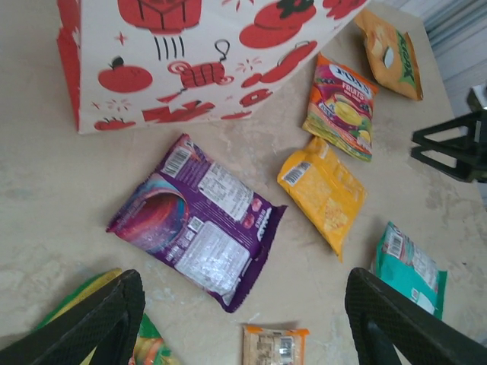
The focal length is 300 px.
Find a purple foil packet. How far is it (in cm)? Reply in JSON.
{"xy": [192, 216], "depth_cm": 29.6}
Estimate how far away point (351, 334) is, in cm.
38.9
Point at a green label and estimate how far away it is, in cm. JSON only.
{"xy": [408, 72], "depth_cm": 58.4}
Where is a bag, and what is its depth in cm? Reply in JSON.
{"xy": [148, 62], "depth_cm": 20.5}
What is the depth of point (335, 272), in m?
0.404
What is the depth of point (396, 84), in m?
0.563
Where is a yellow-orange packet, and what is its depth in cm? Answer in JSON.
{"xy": [313, 176], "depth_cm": 38.9}
